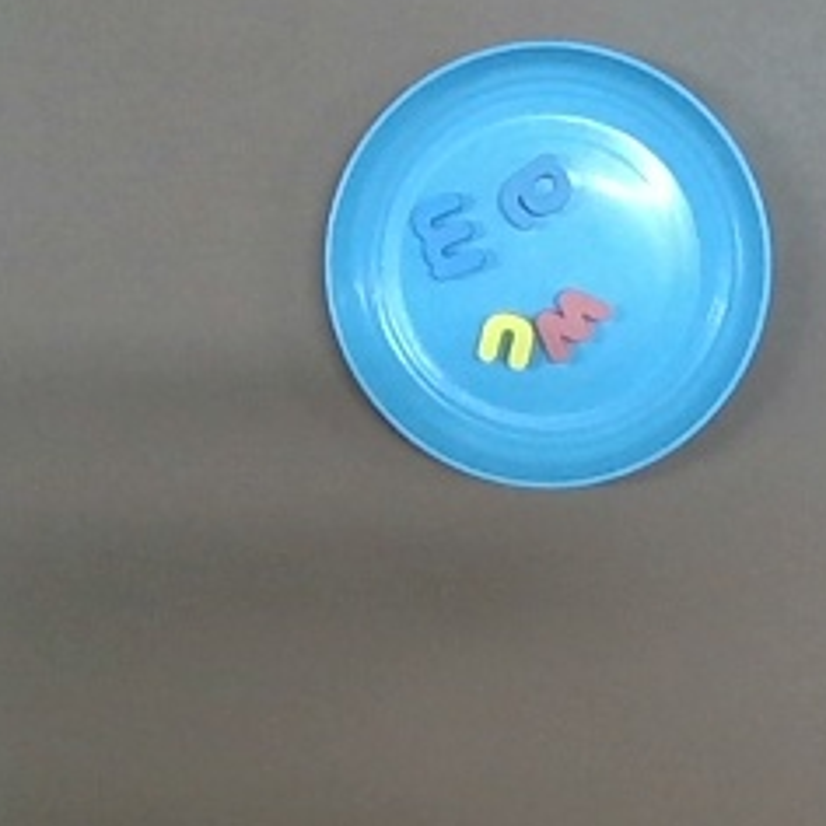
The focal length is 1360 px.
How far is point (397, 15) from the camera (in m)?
0.610
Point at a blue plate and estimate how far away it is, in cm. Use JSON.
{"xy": [551, 246], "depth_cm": 61.4}
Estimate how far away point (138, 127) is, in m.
0.619
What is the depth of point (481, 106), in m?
0.603
